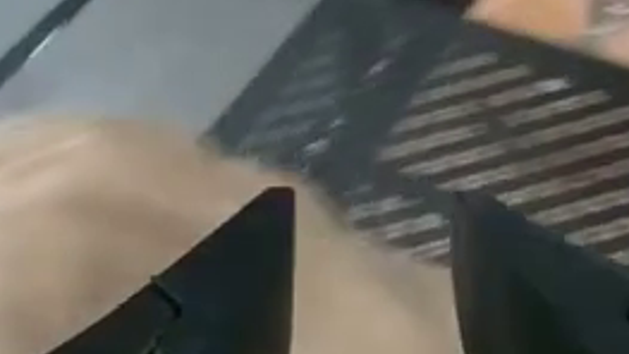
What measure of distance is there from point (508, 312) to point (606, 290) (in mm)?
15

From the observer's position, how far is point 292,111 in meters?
0.318

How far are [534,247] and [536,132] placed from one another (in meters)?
0.215

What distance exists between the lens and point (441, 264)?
0.875 ft

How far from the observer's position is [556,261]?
8.2 centimetres

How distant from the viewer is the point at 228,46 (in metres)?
1.784

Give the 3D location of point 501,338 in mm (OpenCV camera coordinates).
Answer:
(21, 18, 91)

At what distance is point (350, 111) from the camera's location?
0.312 meters

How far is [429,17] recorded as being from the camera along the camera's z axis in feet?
1.092

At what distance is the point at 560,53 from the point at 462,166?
0.220 ft

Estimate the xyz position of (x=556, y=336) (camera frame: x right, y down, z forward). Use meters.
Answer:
(0.023, 0.015, 0.076)

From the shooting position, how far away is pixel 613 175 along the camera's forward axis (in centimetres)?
27.5

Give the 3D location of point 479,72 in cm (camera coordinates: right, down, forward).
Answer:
(6.6, -4.2, 31.1)

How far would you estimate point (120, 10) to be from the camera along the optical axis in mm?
1908

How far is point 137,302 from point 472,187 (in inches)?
8.69

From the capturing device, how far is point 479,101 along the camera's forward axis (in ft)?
0.993
